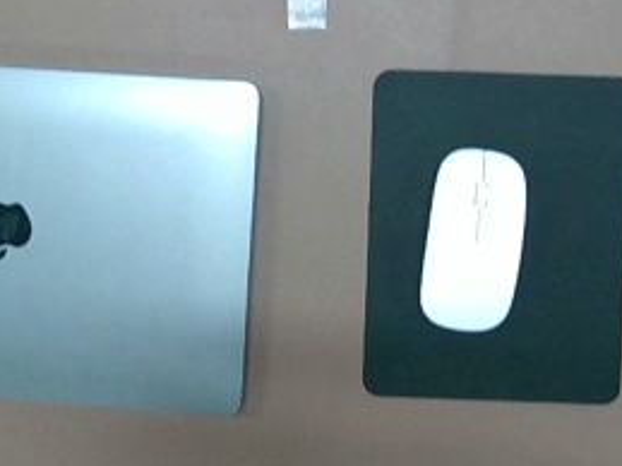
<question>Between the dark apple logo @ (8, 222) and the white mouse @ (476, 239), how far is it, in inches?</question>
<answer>Around 11.7 in</answer>
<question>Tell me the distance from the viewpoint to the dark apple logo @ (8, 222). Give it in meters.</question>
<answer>Around 0.589 m</answer>
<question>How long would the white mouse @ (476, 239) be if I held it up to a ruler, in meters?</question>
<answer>Around 0.117 m</answer>
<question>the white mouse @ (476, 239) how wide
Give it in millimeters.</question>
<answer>Around 59 mm</answer>
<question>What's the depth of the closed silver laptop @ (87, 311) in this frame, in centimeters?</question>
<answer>Around 59.0 cm</answer>
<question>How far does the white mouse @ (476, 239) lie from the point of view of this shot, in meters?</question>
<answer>Around 0.587 m</answer>
